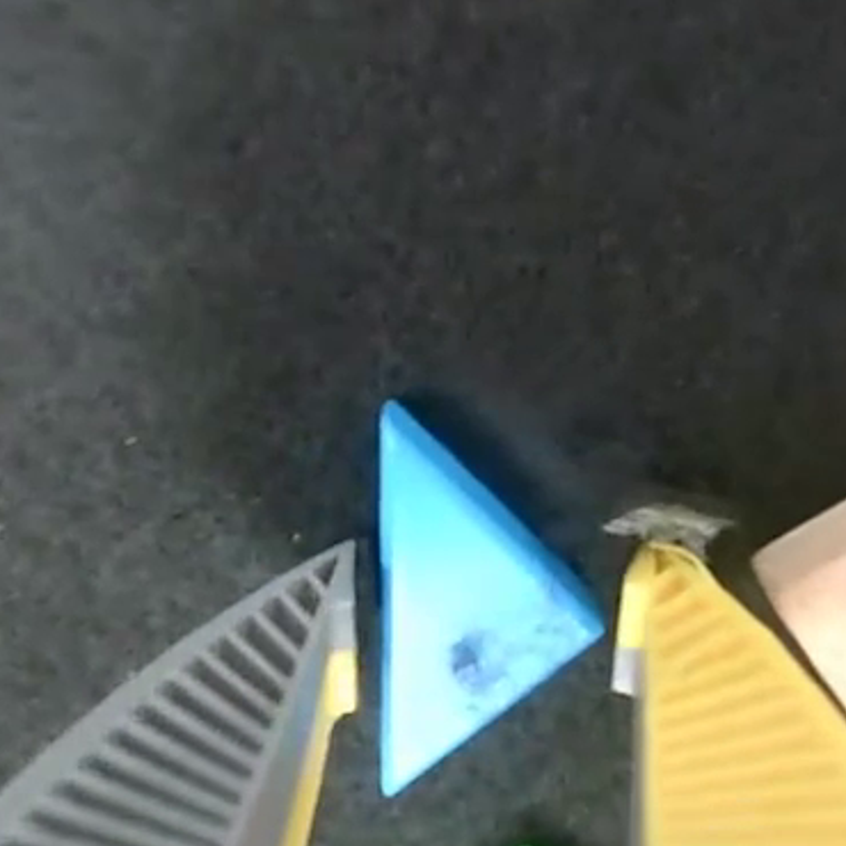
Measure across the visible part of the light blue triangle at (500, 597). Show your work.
True size ~ 2.4 cm
Opposite edges: (381, 599), (593, 597)
Apparent size = sqrt((593 - 381)**2 + (599 - 597)**2) = 212 px
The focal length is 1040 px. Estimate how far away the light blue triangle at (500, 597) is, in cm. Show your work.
Distance from the camera = focal length * true size / apparent size = 1040 * 2.4 / 212 = 11.8 cm
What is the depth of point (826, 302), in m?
0.11
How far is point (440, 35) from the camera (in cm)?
10.0
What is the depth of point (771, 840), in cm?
8.3
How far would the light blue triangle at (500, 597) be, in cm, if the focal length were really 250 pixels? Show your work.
Distance from the camera = focal length * true size / apparent size = 250 * 2.4 / 212 = 2.8 cm
